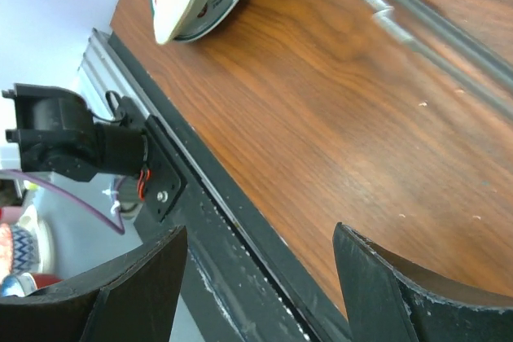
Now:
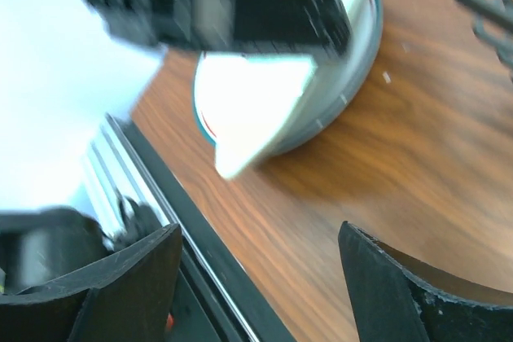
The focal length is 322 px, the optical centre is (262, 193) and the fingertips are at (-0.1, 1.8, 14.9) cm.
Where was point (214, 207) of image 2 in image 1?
[174, 89]
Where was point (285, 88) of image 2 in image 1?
out of view
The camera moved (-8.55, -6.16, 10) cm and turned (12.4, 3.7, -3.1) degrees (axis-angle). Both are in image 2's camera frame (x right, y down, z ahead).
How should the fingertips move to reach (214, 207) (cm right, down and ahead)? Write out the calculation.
Same point in image 1: (174, 89)
Lens distortion: small
Corrected for the turn = (174, 89) rotated by (-12.4, -3.7, 3.1) degrees = (160, 156)
Shift in x = 160 - 214 = -54 px
Pixels from centre = 160 - 262 = -102 px
Depth = (focal length × move right - pixels from centre × move ahead) / shift = (322 × (-8.55) - (-102) × 10) / (-54) = (-2753.1 - (-1020)) / (-54) = -1733.1 / (-54) = 32.1 cm
Right of the camera = (x - centre x) × depth / focal length = (214 - 262) × 32.1 / 322 = -4.8 cm
Down from the camera = (y - centre y) × depth / focal length = (207 - 193) × 32.1 / 322 = 1.4 cm
Offset = (right, down, depth) - fingertips = (-4.8, 1.4, 32.1) - (-0.1, 1.8, 14.9) = (-4.7, -0.4, 17.2) cm
Between the fingers? no
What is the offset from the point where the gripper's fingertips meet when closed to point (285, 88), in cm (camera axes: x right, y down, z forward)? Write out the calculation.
Same point in image 1: out of view, so can't triangulate
Depth by eye ≈ 18.1 cm
Right of the camera = (x - centre x) × depth / focal length = (285 - 262) × 18.1 / 322 = 1.3 cm
Down from the camera = (y - centre y) × depth / focal length = (88 - 193) × 18.1 / 322 = -5.9 cm
Offset = (right, down, depth) - fingertips = (1.3, -5.9, 18.1) - (-0.1, 1.8, 14.9) = (1.4, -7.7, 3.2) cm
Between the fingers? no
